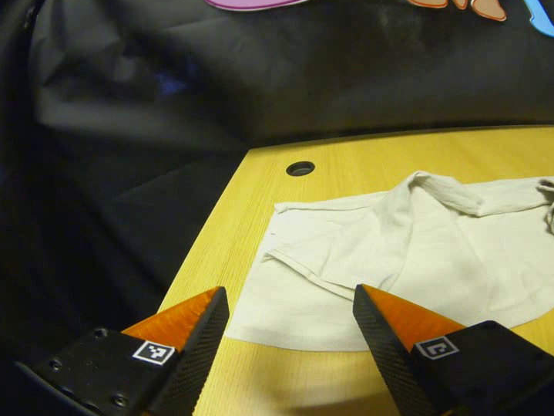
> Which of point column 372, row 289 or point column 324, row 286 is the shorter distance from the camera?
point column 372, row 289
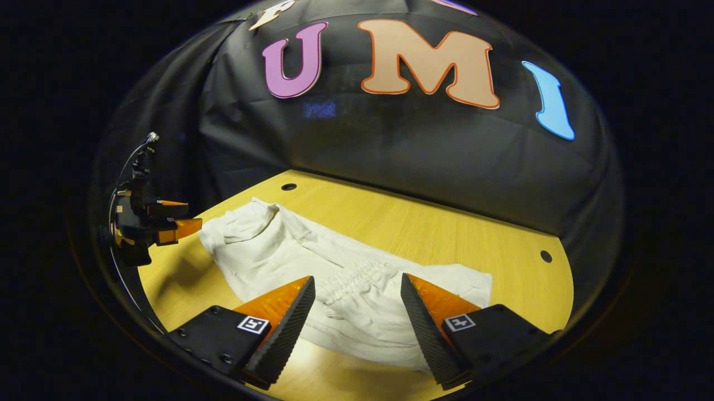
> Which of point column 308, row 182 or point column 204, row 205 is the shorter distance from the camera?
point column 308, row 182
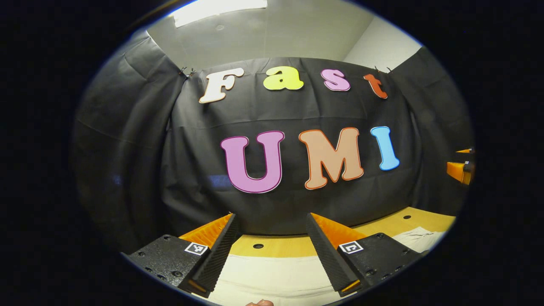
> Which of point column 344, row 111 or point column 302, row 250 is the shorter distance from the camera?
point column 302, row 250
